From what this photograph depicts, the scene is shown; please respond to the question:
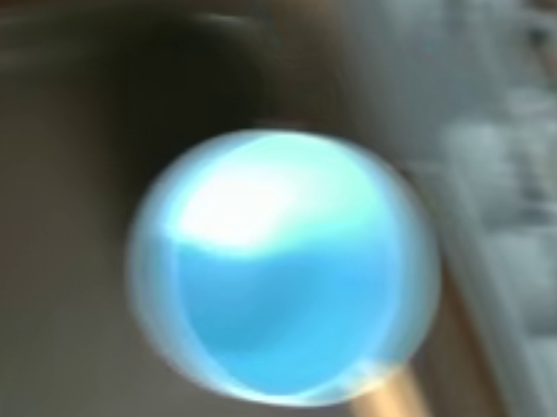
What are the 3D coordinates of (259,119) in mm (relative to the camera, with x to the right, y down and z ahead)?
(-6, -33, 335)

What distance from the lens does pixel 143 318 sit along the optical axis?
1.038 feet

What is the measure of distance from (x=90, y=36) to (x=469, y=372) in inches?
7.44

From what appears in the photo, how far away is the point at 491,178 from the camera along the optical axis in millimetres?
292

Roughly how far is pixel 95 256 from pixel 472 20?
15.1 centimetres

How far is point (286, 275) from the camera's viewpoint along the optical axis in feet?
0.89

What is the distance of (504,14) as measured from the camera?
26.3cm

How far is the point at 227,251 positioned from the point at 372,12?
11.2 centimetres

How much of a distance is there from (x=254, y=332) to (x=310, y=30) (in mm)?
136

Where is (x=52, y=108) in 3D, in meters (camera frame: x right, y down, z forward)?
(-0.076, -0.035, 0.320)

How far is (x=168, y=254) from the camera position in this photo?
0.24 metres

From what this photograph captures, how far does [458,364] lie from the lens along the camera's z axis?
337 millimetres

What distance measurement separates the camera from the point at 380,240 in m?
0.26

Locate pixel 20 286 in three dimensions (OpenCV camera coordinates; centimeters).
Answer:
(-8.4, 2.6, 30.9)

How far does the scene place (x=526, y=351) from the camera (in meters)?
0.30

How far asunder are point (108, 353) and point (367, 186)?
0.370ft

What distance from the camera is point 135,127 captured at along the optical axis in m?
0.33
